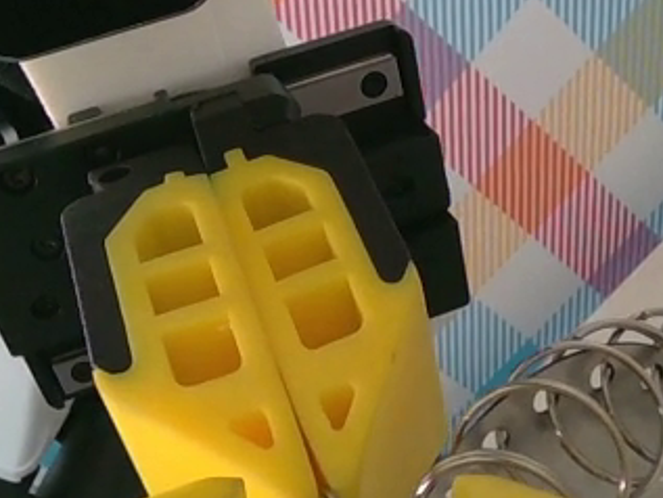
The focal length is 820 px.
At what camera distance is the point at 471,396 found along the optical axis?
3.025 feet

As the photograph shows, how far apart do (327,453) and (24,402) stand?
0.331 m

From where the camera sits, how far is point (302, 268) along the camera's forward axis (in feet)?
0.428

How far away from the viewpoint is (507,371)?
36.12 inches

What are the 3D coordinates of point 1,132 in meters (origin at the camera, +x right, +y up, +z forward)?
(-0.106, 0.037, 0.262)

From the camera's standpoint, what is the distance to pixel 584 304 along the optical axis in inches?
35.34

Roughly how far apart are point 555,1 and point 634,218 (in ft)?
0.821

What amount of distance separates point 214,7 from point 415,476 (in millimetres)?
97

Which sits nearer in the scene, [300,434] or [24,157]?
[300,434]

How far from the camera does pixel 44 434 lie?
43.2 cm

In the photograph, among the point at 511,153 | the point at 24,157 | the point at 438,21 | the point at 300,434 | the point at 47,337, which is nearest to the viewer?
the point at 300,434

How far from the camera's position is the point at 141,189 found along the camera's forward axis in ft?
0.456

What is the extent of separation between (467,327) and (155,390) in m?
0.794

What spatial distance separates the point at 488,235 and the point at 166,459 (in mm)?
758

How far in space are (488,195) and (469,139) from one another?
64 millimetres

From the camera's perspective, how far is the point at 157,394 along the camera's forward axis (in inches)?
4.52

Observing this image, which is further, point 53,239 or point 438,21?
point 438,21

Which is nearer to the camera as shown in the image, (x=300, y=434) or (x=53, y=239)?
(x=300, y=434)

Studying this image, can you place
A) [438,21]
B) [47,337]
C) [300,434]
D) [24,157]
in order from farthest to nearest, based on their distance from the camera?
[438,21]
[47,337]
[24,157]
[300,434]

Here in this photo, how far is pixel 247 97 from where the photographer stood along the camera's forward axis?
152 millimetres

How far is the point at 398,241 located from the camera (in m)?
0.127

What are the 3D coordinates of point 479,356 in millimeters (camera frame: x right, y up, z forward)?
(162, -117, 904)

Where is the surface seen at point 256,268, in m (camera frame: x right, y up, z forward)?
(-0.012, -0.003, 0.127)
